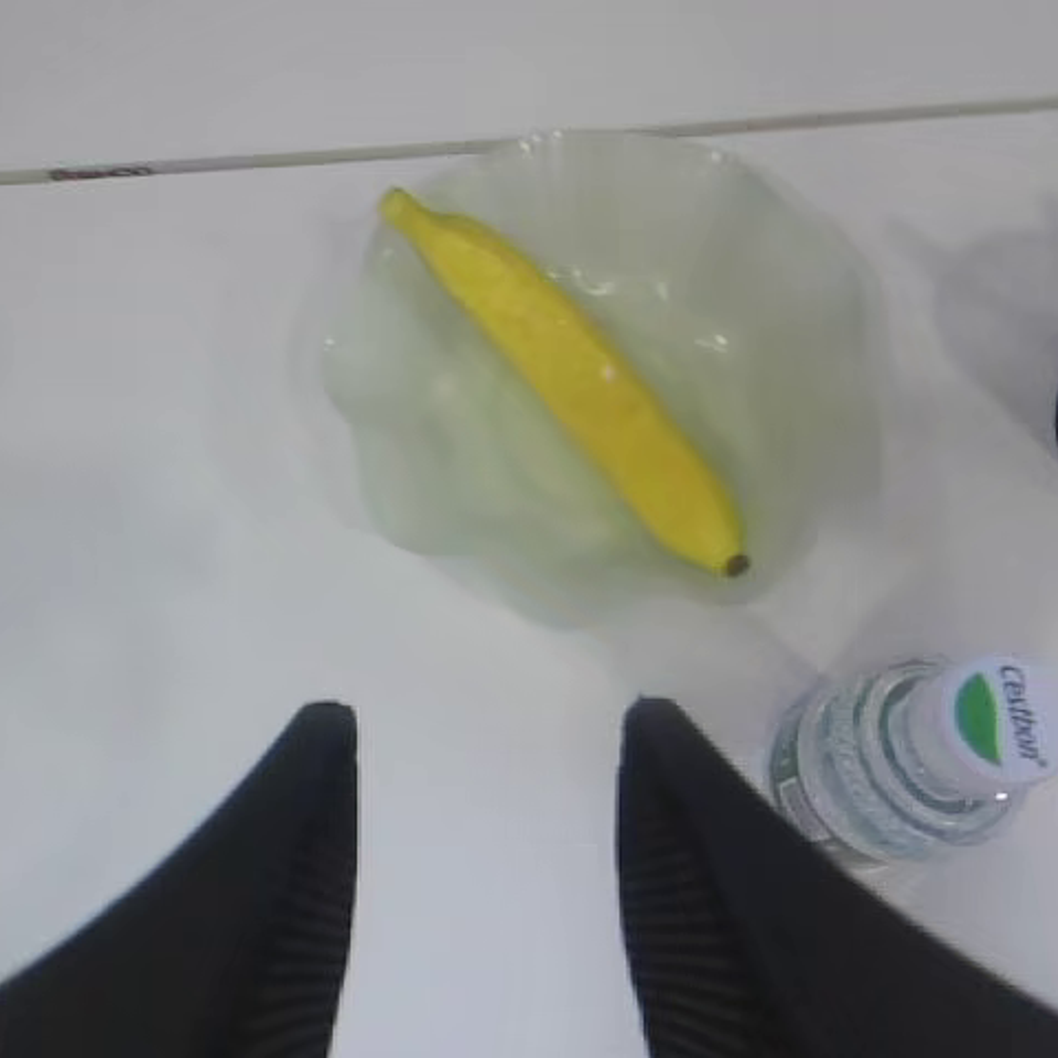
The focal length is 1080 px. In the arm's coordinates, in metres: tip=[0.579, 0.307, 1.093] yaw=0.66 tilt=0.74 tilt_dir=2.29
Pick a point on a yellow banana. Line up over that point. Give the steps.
Yellow banana: pixel (576, 386)
Spot straight below the gripper: (517, 879)
Gap right in the picture ≈ 0.026 m
Gap up in the picture ≈ 0.189 m
Picture right, in the arm's axes = (cos(yaw), sin(yaw)) = (cos(0.66), sin(0.66)) = (0.790, 0.613)
Picture up, in the arm's axes = (-sin(yaw), cos(yaw)) = (-0.613, 0.790)
Move = gap right × picture right + gap up × picture up = 0.026 × (0.790, 0.613) + 0.189 × (-0.613, 0.790) = (-0.095, 0.165) m
Goal = tip + move = (0.579, 0.307) + (-0.095, 0.165) = (0.484, 0.472) m
Distance to move = √((-0.095)² + 0.165²) = 0.190 m
Lined up before moving (within 0.02 m)? 0.190 ≥ 0.02, so no
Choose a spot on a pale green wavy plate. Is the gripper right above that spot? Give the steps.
Pale green wavy plate: pixel (796, 309)
Spot straight below the gripper: (517, 879)
Gap right in the picture ≈ 0.119 m
Gap up in the picture ≈ 0.223 m
Picture right, in the arm's axes = (cos(yaw), sin(yaw)) = (cos(0.66), sin(0.66)) = (0.790, 0.613)
Picture up, in the arm's axes = (-sin(yaw), cos(yaw)) = (-0.613, 0.790)
Move = gap right × picture right + gap up × picture up = 0.119 × (0.790, 0.613) + 0.223 × (-0.613, 0.790) = (-0.043, 0.249) m
Goal = tip + move = (0.579, 0.307) + (-0.043, 0.249) = (0.536, 0.556) m
Distance to move = √((-0.043)² + 0.249²) = 0.253 m
Lined up (within 0.02 m)? 0.253 ≥ 0.02, so no
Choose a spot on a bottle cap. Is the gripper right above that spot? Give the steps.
Bottle cap: pixel (977, 730)
Spot straight below the gripper: (517, 879)
Gap right in the picture ≈ 0.109 m
Gap up in the picture ≈ 0.028 m
Picture right, in the arm's axes = (cos(yaw), sin(yaw)) = (cos(0.66), sin(0.66)) = (0.790, 0.613)
Picture up, in the arm's axes = (-sin(yaw), cos(yaw)) = (-0.613, 0.790)
Move = gap right × picture right + gap up × picture up = 0.109 × (0.790, 0.613) + 0.028 × (-0.613, 0.790) = (0.069, 0.089) m
Goal = tip + move = (0.579, 0.307) + (0.069, 0.089) = (0.648, 0.396) m
Distance to move = √(0.069² + 0.089²) = 0.113 m
Lined up (within 0.02 m)? 0.113 ≥ 0.02, so no
